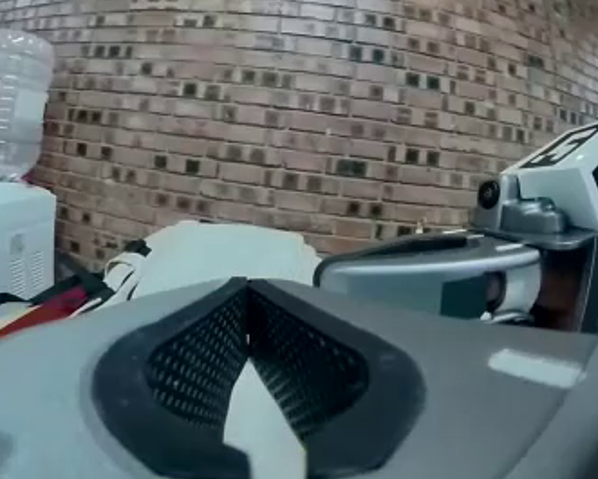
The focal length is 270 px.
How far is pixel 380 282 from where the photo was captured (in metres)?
0.124

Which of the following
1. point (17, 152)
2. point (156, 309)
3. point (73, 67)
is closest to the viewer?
point (156, 309)

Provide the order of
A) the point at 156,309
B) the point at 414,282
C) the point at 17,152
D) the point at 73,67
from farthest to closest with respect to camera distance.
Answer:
1. the point at 73,67
2. the point at 17,152
3. the point at 414,282
4. the point at 156,309

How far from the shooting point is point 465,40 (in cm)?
71.6

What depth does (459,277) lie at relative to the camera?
11.5 centimetres

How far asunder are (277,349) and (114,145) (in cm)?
89.2

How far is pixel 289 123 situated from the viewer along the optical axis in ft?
2.438

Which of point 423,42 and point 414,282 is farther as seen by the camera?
point 423,42

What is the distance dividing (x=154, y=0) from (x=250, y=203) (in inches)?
29.89

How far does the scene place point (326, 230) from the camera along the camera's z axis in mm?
849

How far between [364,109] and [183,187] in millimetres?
600

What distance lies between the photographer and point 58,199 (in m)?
0.739

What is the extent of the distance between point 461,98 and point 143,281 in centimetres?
100.1

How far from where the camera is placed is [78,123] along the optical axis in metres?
0.669

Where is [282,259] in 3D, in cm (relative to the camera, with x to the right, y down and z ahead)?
(-2.7, 3.4, 47.6)

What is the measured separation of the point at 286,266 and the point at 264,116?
483mm

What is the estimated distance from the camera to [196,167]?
754 mm

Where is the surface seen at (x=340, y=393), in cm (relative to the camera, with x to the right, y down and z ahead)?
(1.2, 4.3, 7.7)

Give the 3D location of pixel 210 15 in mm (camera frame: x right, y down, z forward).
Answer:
(-255, -678, 612)

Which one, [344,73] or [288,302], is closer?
[288,302]

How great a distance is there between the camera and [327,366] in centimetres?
8.1

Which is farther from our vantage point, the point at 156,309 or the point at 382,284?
the point at 382,284

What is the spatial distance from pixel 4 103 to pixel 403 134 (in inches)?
45.14
